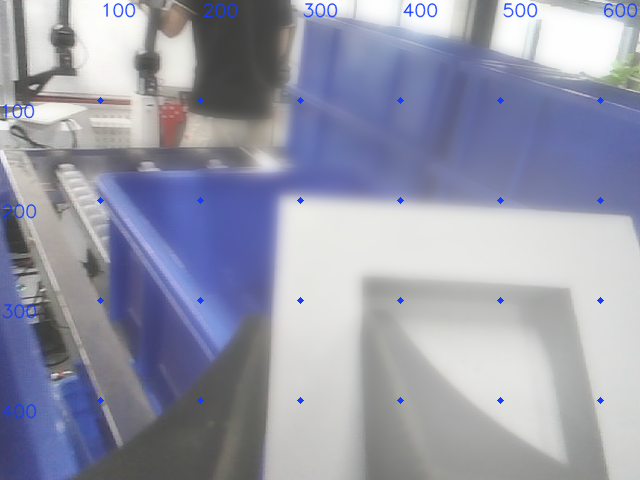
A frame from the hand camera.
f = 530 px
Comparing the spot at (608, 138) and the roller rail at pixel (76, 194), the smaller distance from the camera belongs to the spot at (608, 138).
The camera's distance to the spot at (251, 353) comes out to 9.6 centimeters.
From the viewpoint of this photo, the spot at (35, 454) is 27.3 centimeters away.
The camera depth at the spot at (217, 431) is 7.3 centimeters.
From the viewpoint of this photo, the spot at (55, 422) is 28.7 centimeters away.
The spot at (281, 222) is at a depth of 13.0 centimeters.
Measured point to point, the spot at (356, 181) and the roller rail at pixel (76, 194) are 50.9 centimeters apart.
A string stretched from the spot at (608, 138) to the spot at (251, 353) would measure 65.4 centimeters.
